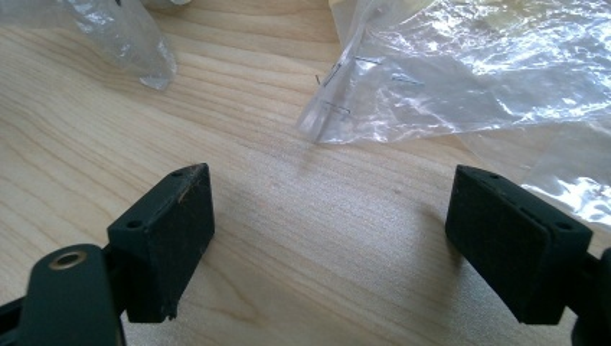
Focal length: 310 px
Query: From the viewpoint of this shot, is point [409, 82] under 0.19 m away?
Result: Yep.
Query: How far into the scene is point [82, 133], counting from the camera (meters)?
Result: From the viewpoint of this photo, point [82, 133] is 0.120 m away.
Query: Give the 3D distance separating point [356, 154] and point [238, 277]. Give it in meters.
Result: A string stretched from point [356, 154] to point [238, 277] would measure 0.059 m.
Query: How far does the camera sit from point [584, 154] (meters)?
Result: From where the picture was taken, point [584, 154] is about 0.117 m away.
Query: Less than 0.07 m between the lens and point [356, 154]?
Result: Nope.
